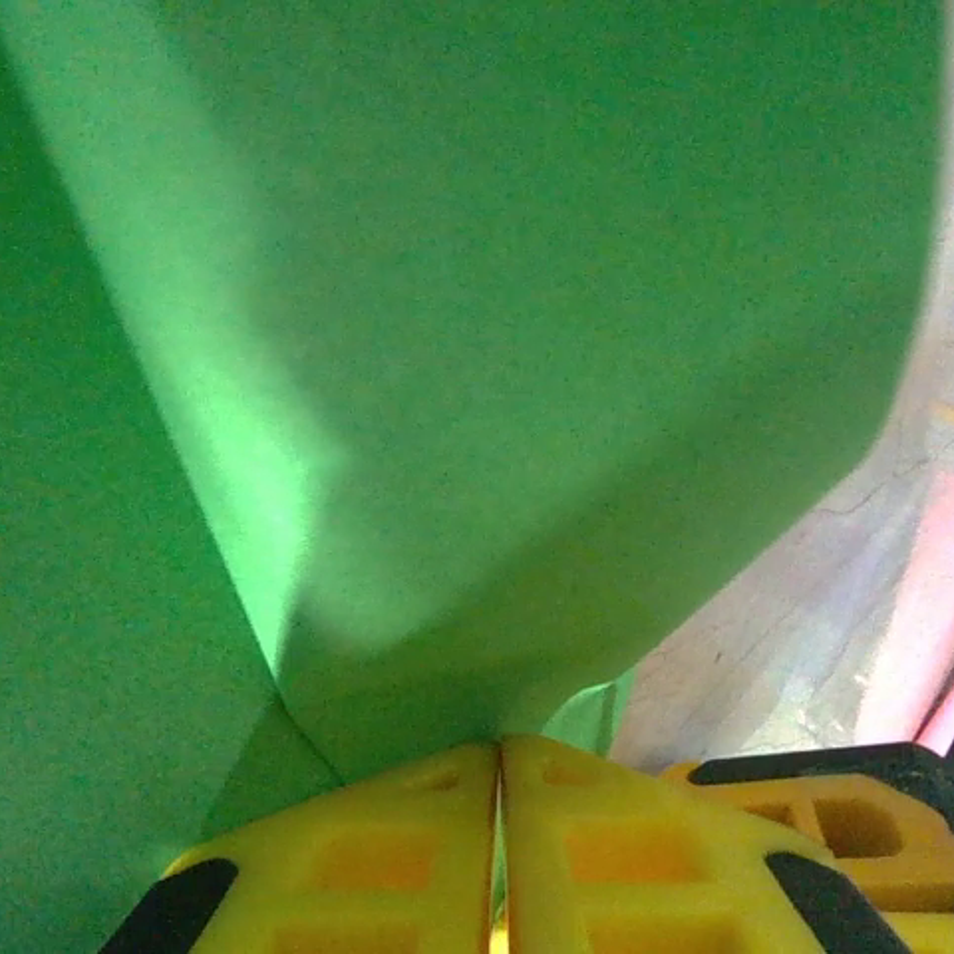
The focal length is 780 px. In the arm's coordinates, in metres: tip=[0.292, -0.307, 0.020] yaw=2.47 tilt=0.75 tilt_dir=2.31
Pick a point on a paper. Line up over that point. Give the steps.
Paper: at (462, 299)
Where the gripper would land: (483, 764)
Offset right in the image ≈ -0.002 m
Offset up in the image ≈ 0.059 m
Image right, in the arm's axes = (cos(yaw), sin(yaw)) = (cos(2.47), sin(2.47)) = (-0.783, 0.622)
Image up, in the arm's axes = (-sin(yaw), cos(yaw)) = (-0.622, -0.783)
Move = offset right × image right + offset up × image up = -0.002 × (-0.783, 0.622) + 0.059 × (-0.622, -0.783) = (-0.035, -0.047) m
Goal = tip + move = (0.292, -0.307) + (-0.035, -0.047) = (0.257, -0.354) m
Distance to move = √((-0.035)² + (-0.047)²) = 0.059 m
Lined up to begin with (within 0.02 m)? 0.059 ≥ 0.02, so no
